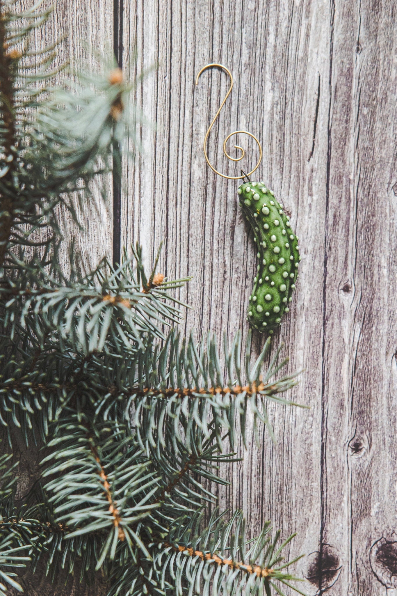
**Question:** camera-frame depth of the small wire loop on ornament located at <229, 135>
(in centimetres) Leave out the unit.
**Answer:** 31.6

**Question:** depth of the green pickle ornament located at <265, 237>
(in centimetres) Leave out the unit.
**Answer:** 30.6

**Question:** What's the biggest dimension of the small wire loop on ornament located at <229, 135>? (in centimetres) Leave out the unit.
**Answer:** 6.6

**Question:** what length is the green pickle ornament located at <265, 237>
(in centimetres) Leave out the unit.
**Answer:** 14.2

